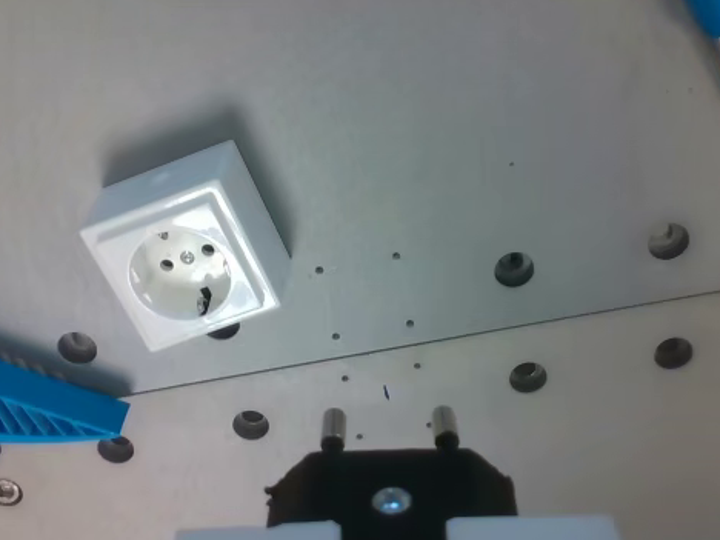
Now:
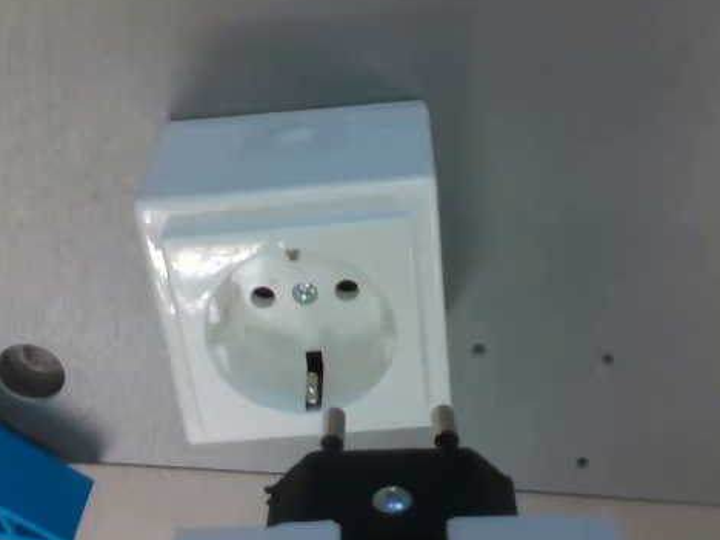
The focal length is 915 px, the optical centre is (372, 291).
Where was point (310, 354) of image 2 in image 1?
[202, 289]
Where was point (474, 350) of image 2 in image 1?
[316, 270]
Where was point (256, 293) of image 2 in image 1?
[162, 264]
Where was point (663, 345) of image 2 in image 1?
[424, 238]
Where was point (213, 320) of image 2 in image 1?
[136, 281]
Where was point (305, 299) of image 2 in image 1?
[189, 260]
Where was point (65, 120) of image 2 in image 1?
[51, 202]
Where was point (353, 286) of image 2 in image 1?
[211, 247]
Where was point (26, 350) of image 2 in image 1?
[73, 336]
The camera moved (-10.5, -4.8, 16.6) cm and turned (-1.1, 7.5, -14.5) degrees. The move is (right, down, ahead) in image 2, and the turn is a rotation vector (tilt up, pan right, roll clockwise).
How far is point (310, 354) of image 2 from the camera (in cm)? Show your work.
In image 1: (202, 289)
Lens distortion: small
With the camera's turn undone = (202, 289) rotated by (1.1, -7.5, 14.5) degrees = (84, 212)
Shift in x = 84 − 310 = -226 px
Pixels from centre = 84 − 372 = -288 px
Depth = (focal length × move right − pixels from centre × move ahead) ÷ shift = (915 × (-10.5) − (-288) × 16.6) ÷ (-226) = (-9607.5 − (-4780.8)) ÷ (-226) = -4826.7 ÷ (-226) = 21.4 cm
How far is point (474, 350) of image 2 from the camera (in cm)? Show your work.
In image 1: (316, 270)
Lens distortion: small
With the camera's turn undone = (316, 270) rotated by (1.1, -7.5, 14.5) degrees = (205, 223)
Shift in x = 205 − 474 = -269 px
Pixels from centre = 205 − 372 = -167 px
Depth = (focal length × move right − pixels from centre × move ahead) ÷ shift = (915 × (-10.5) − (-167) × 16.6) ÷ (-269) = (-9607.5 − (-2772.2)) ÷ (-269) = -6835.3 ÷ (-269) = 25.4 cm
